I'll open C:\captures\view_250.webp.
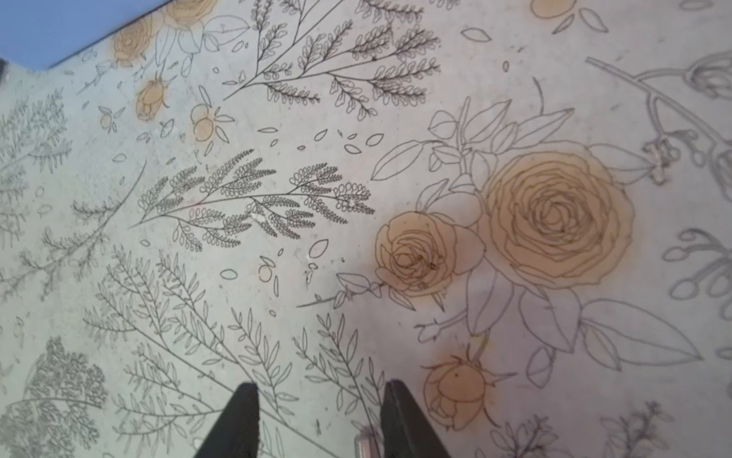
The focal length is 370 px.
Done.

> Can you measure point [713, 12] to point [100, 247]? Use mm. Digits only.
239
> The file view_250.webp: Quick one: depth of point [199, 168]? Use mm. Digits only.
154
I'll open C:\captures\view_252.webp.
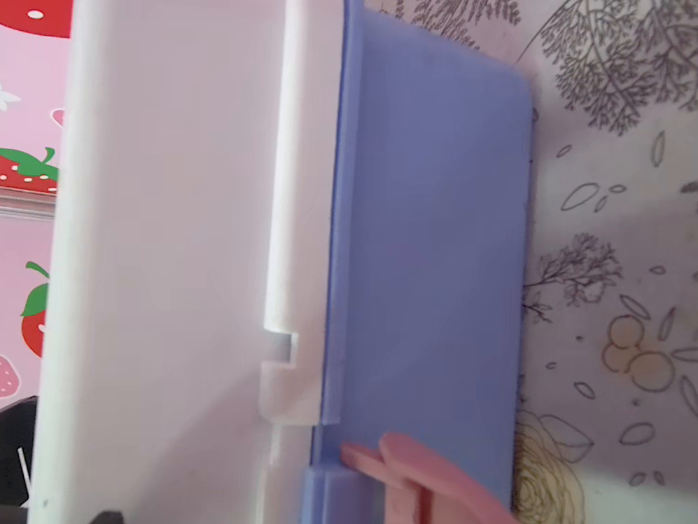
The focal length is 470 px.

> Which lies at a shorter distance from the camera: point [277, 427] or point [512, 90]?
point [277, 427]
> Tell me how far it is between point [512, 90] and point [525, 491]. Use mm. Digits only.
109
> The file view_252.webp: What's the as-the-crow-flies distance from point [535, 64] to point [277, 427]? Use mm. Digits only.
128
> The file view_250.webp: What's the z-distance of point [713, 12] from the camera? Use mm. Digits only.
112
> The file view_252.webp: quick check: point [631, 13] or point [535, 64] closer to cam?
point [631, 13]
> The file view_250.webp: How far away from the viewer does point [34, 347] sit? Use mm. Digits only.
171
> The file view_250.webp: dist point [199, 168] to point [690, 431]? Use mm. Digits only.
174
